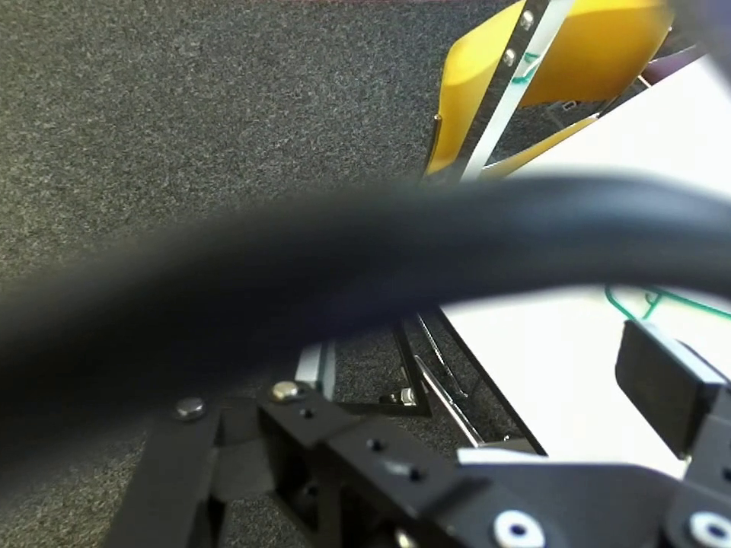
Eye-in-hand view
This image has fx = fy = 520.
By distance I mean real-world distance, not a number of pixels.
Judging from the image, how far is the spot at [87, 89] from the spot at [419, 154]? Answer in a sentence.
The Euclidean distance from the spot at [87, 89] to the spot at [419, 154] measures 100.2 cm.

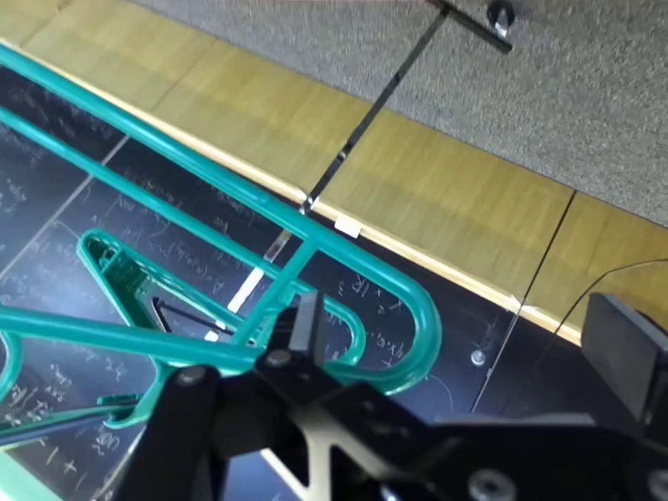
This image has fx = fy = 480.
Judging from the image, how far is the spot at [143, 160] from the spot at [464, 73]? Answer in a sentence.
The Euclidean distance from the spot at [143, 160] to the spot at [464, 73] measures 161.8 cm.

